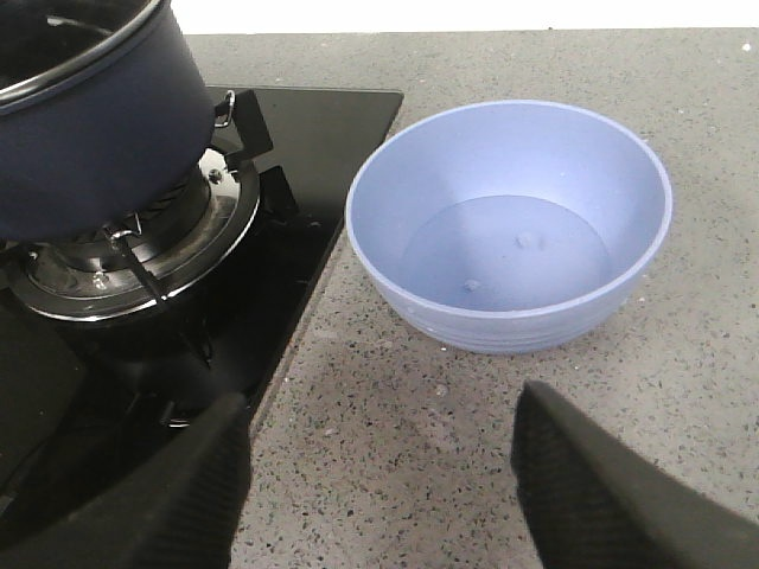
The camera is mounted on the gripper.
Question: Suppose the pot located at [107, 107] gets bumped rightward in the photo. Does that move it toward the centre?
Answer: yes

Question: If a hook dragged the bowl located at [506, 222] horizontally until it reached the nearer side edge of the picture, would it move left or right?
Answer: right

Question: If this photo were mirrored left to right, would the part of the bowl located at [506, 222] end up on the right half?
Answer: no

